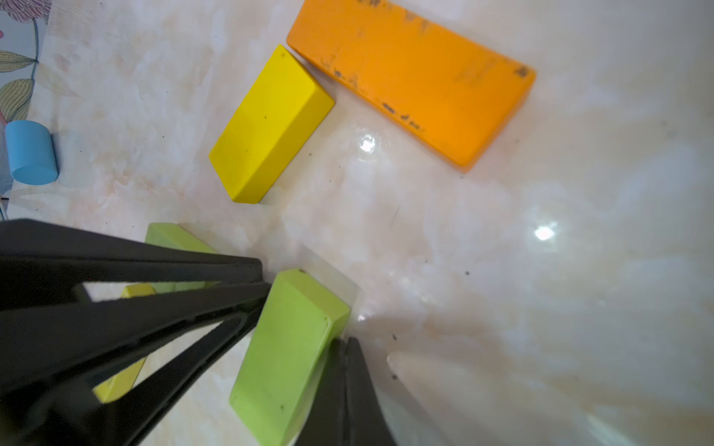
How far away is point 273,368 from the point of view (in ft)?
0.310

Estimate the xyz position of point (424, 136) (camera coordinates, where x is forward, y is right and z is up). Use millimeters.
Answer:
(76, 23, 22)

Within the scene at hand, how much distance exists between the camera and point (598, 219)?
68mm

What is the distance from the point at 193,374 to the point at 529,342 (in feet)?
0.373

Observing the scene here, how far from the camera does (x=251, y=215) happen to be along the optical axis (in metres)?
0.128

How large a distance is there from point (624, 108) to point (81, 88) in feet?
1.275

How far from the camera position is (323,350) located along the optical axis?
87 millimetres

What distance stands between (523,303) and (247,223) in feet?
0.393

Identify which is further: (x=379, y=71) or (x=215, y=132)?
(x=215, y=132)

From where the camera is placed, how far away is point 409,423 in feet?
0.288

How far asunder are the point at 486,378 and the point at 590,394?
2.5cm

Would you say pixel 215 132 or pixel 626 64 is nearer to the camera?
pixel 626 64

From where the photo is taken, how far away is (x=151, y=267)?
0.264 feet

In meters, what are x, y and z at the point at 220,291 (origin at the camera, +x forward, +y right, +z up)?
(0.086, -0.045, -0.024)

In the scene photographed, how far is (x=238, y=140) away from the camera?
0.113 meters

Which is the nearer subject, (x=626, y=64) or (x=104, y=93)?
(x=626, y=64)

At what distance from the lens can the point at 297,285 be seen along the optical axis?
0.309ft
